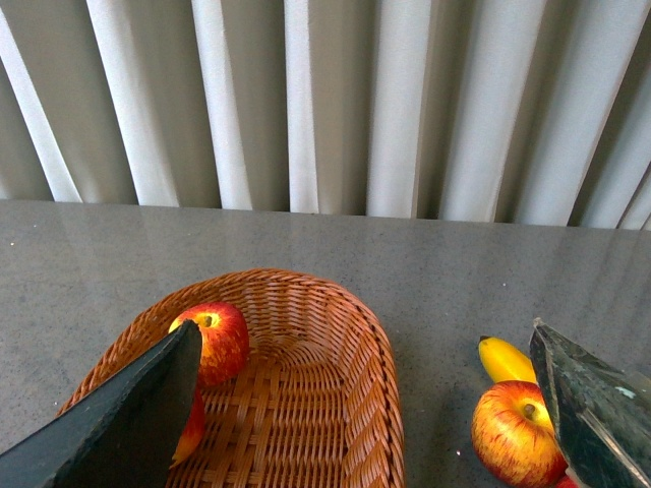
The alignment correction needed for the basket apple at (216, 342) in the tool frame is ten centimetres left and seventeen centimetres down.
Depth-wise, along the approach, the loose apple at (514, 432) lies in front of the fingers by ten centimetres.
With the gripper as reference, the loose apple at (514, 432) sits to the right.
